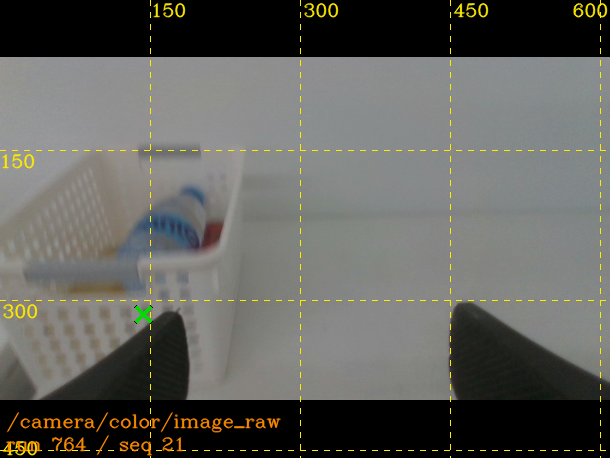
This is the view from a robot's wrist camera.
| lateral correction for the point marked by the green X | left |
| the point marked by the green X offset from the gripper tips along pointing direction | 17.6 centimeters |
